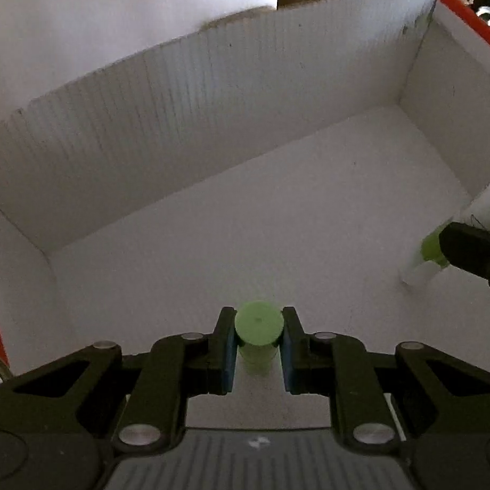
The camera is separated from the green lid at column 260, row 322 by 0.122 meters.
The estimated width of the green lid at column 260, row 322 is 0.015 meters.
